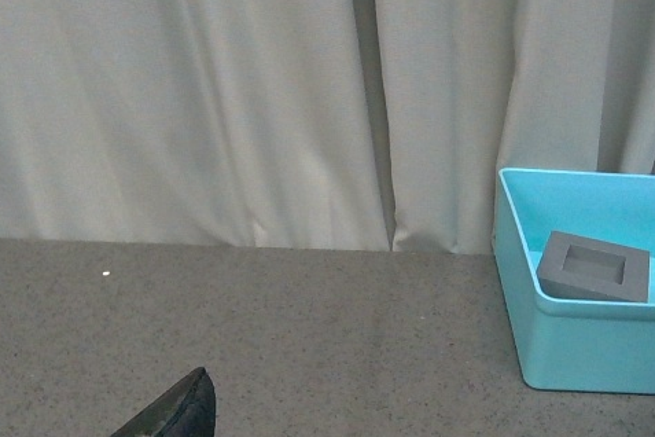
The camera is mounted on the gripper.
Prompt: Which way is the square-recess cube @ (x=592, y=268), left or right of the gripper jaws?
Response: right

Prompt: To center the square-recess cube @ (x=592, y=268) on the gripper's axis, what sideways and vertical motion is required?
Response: right: 18 centimetres, then down: 17 centimetres

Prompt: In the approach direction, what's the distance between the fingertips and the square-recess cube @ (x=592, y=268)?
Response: approx. 35 centimetres

